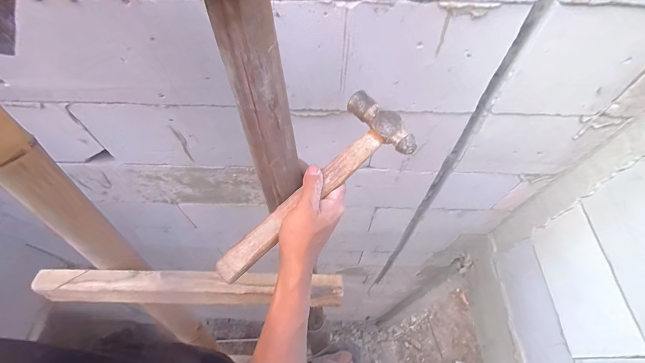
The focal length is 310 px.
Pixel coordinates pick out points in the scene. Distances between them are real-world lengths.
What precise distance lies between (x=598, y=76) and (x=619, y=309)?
0.484 meters

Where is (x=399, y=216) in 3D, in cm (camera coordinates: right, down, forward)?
(23.8, 10.9, 95.4)

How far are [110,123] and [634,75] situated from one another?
920 millimetres

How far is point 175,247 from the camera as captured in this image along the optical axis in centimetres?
111.4

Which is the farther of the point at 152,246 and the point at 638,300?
the point at 152,246

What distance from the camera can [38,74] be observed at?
1.684 ft

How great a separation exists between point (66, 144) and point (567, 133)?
1.187 meters

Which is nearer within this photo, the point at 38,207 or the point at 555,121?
the point at 38,207

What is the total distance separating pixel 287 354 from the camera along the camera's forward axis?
1.112 ft

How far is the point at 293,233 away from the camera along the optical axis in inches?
14.21

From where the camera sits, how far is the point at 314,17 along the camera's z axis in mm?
419

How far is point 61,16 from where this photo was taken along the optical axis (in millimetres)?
426

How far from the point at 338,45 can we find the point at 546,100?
14.87 inches

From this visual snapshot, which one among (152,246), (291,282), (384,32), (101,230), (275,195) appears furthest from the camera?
(152,246)

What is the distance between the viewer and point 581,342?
0.695 meters

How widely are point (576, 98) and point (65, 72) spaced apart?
85.9 centimetres

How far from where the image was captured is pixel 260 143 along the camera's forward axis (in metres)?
0.342

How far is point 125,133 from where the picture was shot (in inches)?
25.12

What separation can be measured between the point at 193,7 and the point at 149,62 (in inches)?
5.44

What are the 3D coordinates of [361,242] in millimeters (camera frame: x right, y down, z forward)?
(146, 231, 1166)

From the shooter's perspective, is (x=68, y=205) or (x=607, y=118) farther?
(x=607, y=118)

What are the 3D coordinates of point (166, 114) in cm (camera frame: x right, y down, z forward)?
(-29.8, -12.7, 59.1)

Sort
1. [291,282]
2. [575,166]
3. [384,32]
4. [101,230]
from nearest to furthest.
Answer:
[291,282]
[384,32]
[101,230]
[575,166]
